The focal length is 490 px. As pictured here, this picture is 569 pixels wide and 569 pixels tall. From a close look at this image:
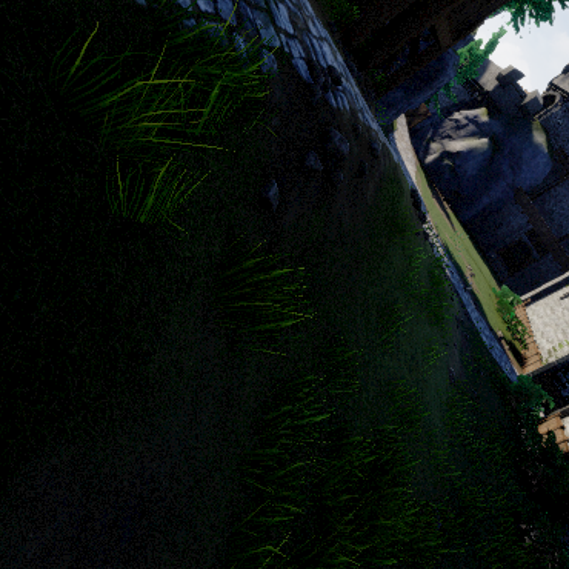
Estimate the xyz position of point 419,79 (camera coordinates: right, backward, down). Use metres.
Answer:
(7.58, -25.44, -11.46)

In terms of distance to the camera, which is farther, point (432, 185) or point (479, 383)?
point (432, 185)

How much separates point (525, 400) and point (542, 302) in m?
18.4

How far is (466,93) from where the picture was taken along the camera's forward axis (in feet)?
152

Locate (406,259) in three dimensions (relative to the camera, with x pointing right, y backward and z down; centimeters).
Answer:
(229, -893, -49)

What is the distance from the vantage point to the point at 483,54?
124ft

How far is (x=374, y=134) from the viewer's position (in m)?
6.35

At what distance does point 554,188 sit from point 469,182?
1265cm

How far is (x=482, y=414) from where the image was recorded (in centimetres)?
1416

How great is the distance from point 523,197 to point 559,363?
2191cm

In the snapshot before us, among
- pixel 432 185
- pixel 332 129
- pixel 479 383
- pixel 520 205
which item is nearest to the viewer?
pixel 332 129

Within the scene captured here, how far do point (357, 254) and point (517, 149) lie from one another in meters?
41.5

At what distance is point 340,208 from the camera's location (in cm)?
534

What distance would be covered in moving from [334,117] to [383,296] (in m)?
3.20

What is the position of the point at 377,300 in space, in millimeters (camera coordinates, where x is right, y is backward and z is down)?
(1356, -7015, 199)

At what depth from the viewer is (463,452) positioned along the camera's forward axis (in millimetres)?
11517

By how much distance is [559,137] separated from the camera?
42.7 metres

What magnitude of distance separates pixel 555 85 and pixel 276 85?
165ft

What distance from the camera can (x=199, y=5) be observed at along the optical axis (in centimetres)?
318

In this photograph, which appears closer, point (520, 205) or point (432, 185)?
point (432, 185)

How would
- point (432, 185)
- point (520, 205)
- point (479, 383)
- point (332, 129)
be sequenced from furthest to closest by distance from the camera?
point (520, 205) → point (432, 185) → point (479, 383) → point (332, 129)

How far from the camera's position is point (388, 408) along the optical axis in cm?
741
